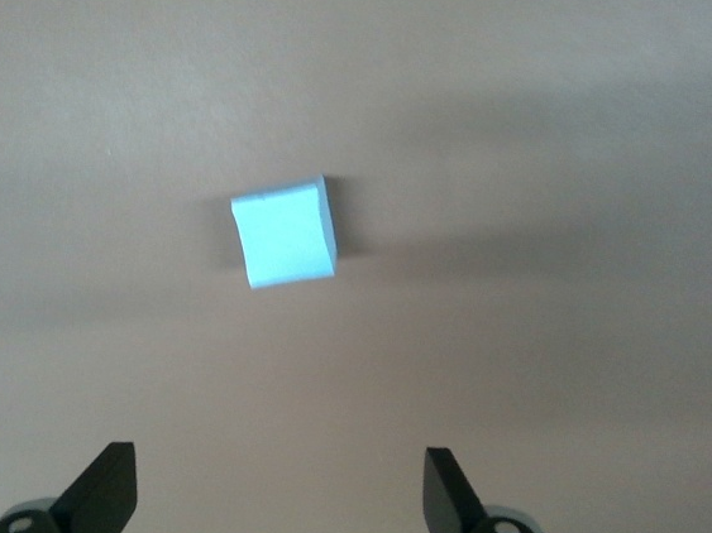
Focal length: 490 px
How far ahead of the fingertips is the blue block at (283, 233), measured along the gripper's pointing direction?
Roughly 16.1 cm.

